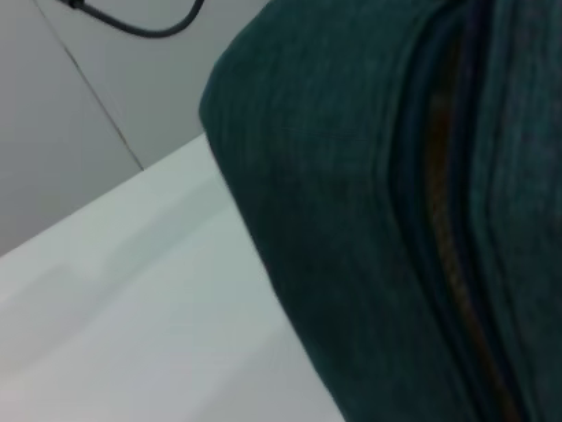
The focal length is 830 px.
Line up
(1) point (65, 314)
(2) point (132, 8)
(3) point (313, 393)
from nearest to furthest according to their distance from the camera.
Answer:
(3) point (313, 393) → (1) point (65, 314) → (2) point (132, 8)

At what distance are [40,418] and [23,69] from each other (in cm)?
103.3

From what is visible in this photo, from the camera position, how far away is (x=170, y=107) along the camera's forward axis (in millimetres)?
1416

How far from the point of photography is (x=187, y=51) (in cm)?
138.5

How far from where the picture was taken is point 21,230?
1.442 metres

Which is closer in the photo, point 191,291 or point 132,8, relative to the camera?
point 191,291

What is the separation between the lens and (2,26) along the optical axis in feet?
4.322

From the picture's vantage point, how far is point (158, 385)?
1.289 feet

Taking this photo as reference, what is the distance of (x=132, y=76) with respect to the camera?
1384mm

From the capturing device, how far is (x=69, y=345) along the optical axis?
1.538 ft

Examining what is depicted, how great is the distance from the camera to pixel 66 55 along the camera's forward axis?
1.352m

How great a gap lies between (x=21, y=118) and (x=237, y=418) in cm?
113.6

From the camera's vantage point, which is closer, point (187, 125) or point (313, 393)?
point (313, 393)

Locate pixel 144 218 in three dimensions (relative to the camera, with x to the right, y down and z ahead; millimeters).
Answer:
(-95, 5, 579)

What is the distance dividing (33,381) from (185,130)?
1012 mm

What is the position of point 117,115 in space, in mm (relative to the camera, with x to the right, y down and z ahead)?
(-279, -162, 1405)

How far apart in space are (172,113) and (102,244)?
0.872 metres

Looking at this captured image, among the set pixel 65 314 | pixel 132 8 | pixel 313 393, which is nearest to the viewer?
pixel 313 393

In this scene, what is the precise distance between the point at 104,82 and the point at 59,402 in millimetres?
1024

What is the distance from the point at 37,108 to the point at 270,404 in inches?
44.68

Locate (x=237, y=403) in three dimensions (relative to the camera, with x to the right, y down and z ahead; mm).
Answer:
(-18, 82, 354)

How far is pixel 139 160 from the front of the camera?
1.444m

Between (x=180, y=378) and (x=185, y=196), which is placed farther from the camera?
(x=185, y=196)
